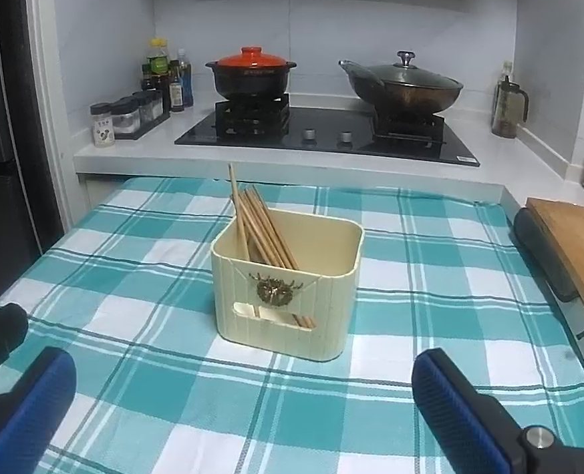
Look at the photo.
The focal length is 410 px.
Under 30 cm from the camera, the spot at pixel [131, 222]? No.
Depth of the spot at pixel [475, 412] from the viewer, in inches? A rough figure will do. 3 in.
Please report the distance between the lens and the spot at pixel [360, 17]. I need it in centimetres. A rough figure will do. 118 cm.
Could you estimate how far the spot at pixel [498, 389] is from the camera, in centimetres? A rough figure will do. 42 cm.
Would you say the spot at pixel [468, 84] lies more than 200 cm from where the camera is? No.
